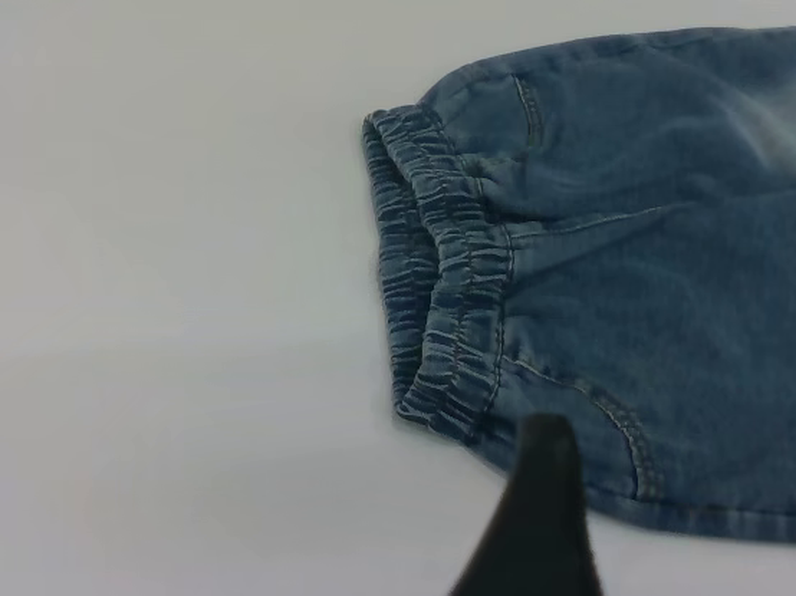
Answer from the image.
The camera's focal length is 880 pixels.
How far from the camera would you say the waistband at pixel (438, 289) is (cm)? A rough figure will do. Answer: 49 cm.
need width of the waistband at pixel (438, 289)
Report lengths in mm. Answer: 77 mm.
